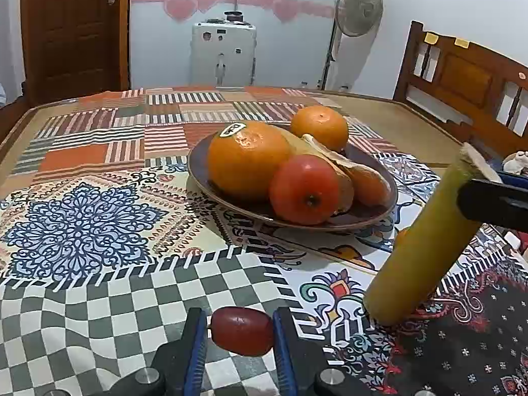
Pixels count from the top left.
larger camera distance the brown plate at pixel (379, 212) or the tomato at pixel (304, 190) = the brown plate
width of the tomato at pixel (304, 190) in scene = 4.7cm
the table at pixel (372, 114) vs the patchwork cloth at pixel (78, 226) closest = the patchwork cloth
the small red date at pixel (242, 331) camera range = 11.2cm
